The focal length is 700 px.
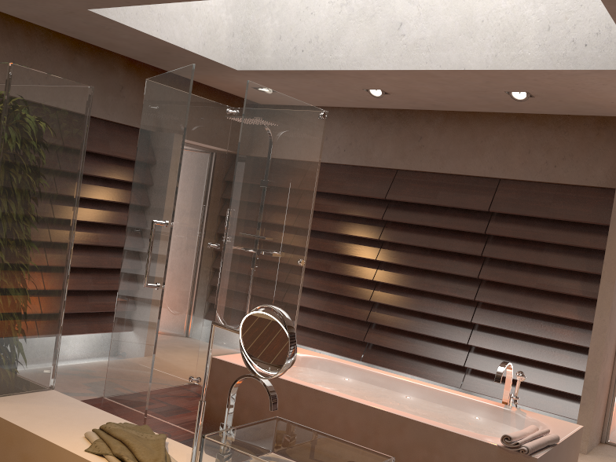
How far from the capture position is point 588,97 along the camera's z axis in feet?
15.5

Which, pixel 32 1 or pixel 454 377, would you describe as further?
pixel 454 377

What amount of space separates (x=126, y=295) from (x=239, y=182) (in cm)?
109

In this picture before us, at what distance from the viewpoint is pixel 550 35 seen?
416cm

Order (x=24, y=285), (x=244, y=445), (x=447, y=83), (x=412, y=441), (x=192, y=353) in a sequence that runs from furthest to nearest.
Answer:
1. (x=192, y=353)
2. (x=447, y=83)
3. (x=412, y=441)
4. (x=24, y=285)
5. (x=244, y=445)

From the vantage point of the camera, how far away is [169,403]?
486 cm

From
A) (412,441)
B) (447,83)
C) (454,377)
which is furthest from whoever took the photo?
(454,377)

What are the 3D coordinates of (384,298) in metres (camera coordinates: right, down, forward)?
(0.70, 0.61, 6.34)

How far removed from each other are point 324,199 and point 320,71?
1903 mm

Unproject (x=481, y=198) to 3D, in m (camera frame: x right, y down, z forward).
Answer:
(1.47, -0.28, 5.93)

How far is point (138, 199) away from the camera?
458 cm

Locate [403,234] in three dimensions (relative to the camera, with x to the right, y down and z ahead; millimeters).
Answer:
(862, 33, 6300)

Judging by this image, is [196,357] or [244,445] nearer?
[244,445]

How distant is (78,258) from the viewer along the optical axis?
18.7ft

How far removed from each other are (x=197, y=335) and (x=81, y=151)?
2996mm

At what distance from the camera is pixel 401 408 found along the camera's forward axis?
4023mm

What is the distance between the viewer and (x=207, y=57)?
522cm

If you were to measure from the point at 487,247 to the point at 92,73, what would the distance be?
11.6 ft

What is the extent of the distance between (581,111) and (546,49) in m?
1.18

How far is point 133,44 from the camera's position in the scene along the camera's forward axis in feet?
16.8

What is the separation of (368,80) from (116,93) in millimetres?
2169

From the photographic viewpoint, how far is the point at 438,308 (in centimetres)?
605

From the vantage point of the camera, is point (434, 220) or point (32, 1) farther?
point (434, 220)
